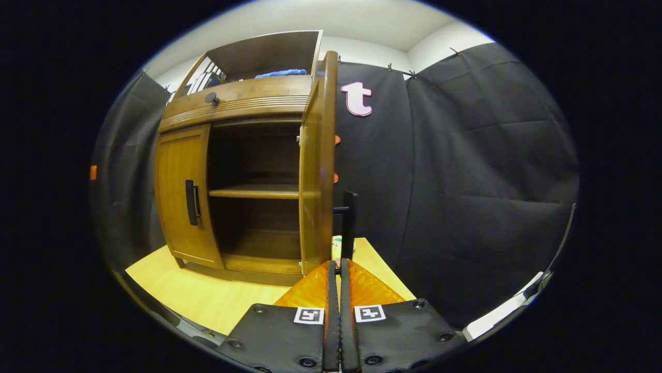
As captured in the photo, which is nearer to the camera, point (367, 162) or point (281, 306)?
point (281, 306)

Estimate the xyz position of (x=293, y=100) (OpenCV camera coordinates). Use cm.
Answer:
(-10.2, -26.7, 36.6)

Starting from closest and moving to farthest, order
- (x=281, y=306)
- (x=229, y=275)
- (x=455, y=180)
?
(x=281, y=306) < (x=229, y=275) < (x=455, y=180)

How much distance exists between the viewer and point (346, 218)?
18.3 centimetres

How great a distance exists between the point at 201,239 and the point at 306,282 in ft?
1.659

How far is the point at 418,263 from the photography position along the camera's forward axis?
0.841 meters

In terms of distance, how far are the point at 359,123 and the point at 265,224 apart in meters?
0.838

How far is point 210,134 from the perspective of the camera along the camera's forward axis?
35.7cm

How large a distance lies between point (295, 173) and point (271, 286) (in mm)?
536

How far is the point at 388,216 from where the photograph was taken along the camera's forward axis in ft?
3.303

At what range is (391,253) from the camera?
1018 mm

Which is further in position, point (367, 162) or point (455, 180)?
point (367, 162)

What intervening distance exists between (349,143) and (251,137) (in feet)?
1.858

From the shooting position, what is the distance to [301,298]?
0.258 feet

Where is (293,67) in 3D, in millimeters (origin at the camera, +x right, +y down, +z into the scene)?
(-214, -767, 651)

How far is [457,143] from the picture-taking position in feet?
2.113

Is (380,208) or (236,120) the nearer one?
(236,120)

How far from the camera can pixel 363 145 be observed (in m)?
0.953

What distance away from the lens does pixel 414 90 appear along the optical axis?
885mm

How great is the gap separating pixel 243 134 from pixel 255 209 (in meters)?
0.395

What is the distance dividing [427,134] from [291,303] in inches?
42.54

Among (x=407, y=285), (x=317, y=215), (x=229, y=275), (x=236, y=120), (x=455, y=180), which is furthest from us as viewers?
(x=407, y=285)

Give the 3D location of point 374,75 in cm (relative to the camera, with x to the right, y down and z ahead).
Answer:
(30.6, -93.7, 89.9)
